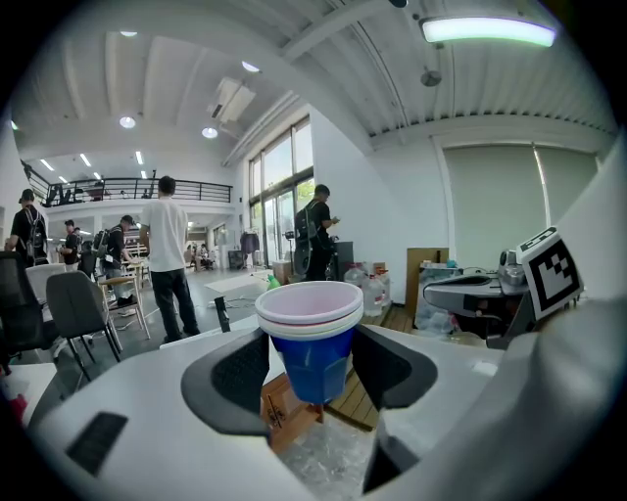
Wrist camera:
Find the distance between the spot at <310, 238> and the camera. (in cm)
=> Its depth is about 180.3cm.
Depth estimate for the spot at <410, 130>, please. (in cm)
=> 165.7cm from the camera.
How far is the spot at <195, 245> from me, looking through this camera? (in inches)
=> 205.5in or so.
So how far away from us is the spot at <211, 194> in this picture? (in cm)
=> It's about 511.0cm away.
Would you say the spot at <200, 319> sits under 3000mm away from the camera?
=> yes
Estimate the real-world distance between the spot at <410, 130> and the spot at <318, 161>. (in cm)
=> About 184.3cm apart.
